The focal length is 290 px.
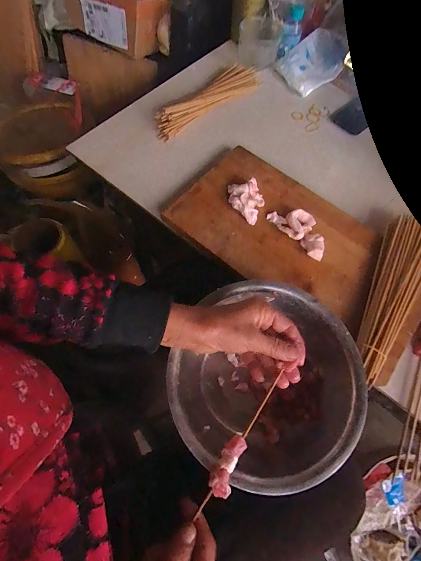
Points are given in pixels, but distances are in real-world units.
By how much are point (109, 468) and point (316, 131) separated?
2.131ft

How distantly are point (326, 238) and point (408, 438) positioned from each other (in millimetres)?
290

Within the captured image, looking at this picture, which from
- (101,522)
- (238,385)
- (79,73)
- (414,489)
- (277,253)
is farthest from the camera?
(79,73)

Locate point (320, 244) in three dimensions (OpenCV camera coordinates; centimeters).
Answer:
(16.7, -5.5, 43.5)

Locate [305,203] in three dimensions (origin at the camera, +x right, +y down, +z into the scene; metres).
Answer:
(0.161, -0.130, 0.484)

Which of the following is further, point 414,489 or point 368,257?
point 414,489

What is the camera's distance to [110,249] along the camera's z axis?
73.8 cm

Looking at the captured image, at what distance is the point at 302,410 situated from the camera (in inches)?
15.03

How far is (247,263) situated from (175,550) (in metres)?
0.334

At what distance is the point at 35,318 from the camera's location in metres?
0.264

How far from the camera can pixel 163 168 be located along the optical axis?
516mm

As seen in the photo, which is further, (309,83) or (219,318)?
(309,83)

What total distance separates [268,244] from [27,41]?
83.5 centimetres

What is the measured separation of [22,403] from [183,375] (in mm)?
206

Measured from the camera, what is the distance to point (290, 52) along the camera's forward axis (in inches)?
23.62

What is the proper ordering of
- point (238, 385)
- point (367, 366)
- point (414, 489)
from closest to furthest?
point (367, 366)
point (238, 385)
point (414, 489)

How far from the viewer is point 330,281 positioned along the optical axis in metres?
0.426

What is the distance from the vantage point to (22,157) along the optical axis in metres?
0.647

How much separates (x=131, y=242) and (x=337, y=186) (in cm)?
49.6

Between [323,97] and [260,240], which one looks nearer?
[260,240]

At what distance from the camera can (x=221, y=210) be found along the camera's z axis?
466 mm

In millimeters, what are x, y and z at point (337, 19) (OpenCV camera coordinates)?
(262, -537, 590)

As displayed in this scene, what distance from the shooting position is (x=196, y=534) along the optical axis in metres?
0.262
